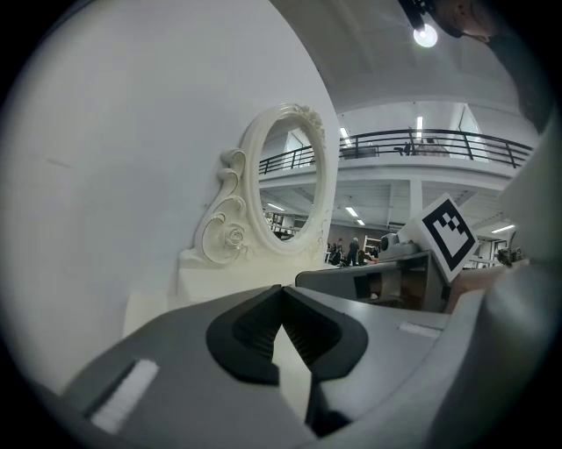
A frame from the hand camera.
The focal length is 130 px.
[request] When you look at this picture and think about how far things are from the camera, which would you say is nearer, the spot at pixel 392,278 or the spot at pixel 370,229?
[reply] The spot at pixel 392,278.
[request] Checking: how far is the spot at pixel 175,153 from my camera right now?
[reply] 0.8 feet.
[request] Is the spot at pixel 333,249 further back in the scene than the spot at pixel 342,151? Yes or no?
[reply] Yes.
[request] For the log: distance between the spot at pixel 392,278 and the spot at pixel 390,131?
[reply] 14.3 feet.
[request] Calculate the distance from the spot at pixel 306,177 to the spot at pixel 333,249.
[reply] 12.9 feet.
